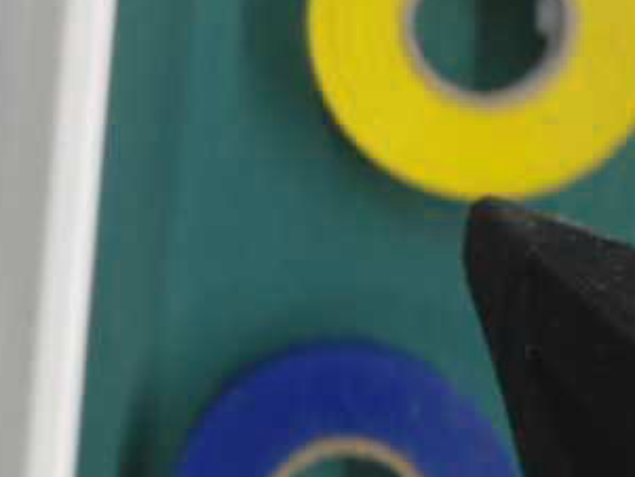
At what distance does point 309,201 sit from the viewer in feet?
0.991

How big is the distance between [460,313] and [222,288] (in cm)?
5.4

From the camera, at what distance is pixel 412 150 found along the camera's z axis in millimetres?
284

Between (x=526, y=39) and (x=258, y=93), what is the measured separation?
60 mm

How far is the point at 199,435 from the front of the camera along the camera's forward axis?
0.941ft

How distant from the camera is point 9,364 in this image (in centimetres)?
28.7

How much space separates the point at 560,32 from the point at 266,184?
2.80 inches

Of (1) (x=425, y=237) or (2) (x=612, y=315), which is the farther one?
(1) (x=425, y=237)

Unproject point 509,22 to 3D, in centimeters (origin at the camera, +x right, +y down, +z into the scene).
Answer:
(4.2, -4.8, 30.0)

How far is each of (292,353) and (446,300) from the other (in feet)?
0.128

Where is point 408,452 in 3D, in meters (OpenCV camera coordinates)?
(0.019, 0.045, 0.289)

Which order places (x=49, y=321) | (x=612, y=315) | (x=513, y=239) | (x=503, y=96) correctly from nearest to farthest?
1. (x=612, y=315)
2. (x=513, y=239)
3. (x=49, y=321)
4. (x=503, y=96)

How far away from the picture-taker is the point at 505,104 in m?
0.285

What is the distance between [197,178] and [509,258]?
16.3 cm

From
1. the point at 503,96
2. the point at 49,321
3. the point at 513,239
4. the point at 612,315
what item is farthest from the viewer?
the point at 503,96

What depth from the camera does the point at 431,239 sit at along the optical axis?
30.5cm

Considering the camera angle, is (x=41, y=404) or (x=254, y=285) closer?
(x=41, y=404)

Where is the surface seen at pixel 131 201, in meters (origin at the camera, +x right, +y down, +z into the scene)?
(-0.042, -0.008, 0.299)

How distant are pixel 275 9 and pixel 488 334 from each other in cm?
15.9

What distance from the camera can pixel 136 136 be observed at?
0.977 ft

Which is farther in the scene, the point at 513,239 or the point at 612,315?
the point at 513,239

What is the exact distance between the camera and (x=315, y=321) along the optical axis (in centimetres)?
30.4

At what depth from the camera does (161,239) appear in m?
0.300
